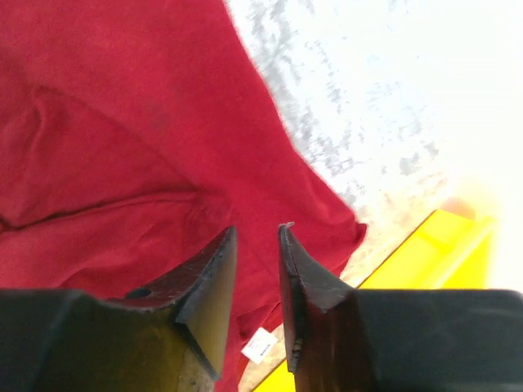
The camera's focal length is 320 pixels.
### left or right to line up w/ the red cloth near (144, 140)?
left

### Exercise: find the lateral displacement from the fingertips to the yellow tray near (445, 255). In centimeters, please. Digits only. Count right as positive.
19.1

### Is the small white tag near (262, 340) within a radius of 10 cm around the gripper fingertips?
no

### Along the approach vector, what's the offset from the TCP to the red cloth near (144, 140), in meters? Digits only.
0.036

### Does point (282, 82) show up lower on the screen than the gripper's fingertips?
no

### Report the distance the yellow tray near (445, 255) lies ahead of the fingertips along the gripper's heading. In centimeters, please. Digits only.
8.5

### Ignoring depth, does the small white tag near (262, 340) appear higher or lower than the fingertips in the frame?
lower

